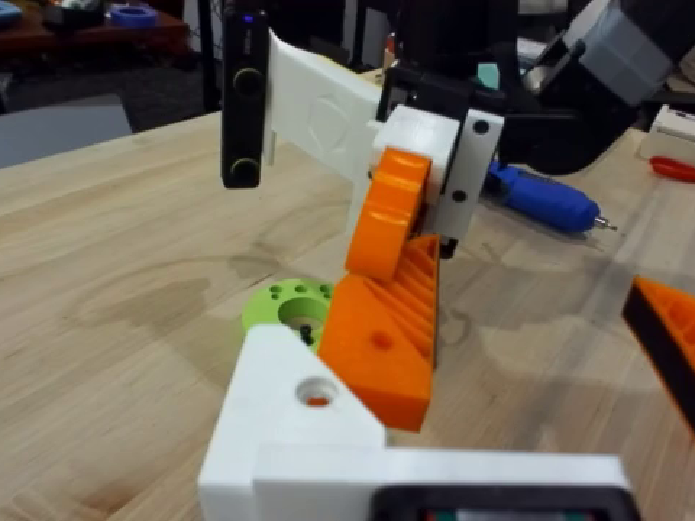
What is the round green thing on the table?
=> A green ring-shaped part with holes
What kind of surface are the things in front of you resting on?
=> They are on a light-coloured wooden tabletop.
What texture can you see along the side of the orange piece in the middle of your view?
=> It has a row of parallel ridges.
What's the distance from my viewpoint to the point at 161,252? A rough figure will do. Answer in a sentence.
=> The image puts the point at 161,252 at a depth of 18 in.
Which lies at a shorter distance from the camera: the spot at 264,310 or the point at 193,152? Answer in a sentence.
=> In the depth comparison of the spot at 264,310 and the point at 193,152, the closer one is the spot at 264,310.
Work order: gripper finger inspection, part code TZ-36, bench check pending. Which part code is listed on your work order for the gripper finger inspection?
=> The part code listed is TZ-36.
